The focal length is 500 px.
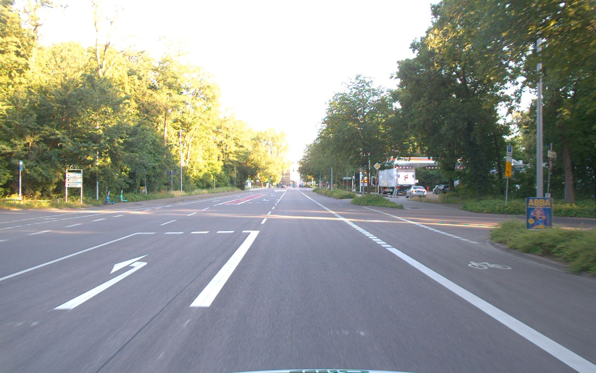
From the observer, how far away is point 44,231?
1762 cm

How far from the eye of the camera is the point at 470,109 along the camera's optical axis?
35845 mm

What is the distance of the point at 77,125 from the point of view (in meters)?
35.9

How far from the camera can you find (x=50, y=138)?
36.8 m

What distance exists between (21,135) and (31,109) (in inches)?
77.6

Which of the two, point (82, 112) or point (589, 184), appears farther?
point (589, 184)

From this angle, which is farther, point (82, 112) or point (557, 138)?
point (82, 112)

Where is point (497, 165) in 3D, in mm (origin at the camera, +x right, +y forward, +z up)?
(16805, 43342, 1443)

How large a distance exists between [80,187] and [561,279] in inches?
1445

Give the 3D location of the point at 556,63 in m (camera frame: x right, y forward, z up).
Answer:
(5.76, 11.37, 2.59)

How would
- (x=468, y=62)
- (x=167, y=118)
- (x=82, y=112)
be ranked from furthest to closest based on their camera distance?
1. (x=167, y=118)
2. (x=82, y=112)
3. (x=468, y=62)

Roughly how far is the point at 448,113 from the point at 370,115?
6130 mm

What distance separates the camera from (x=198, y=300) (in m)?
6.60

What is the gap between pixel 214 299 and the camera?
6665 mm

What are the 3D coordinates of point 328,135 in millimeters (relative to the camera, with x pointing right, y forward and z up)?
(2144, 42075, 3796)

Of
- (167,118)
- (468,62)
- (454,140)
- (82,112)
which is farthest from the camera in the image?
(167,118)

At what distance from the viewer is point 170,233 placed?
52.5 feet

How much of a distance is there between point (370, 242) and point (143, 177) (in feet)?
138

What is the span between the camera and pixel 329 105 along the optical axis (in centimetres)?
4105

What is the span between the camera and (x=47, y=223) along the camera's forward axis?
21624 millimetres

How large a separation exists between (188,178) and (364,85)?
39191 mm

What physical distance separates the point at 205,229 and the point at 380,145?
2430 centimetres
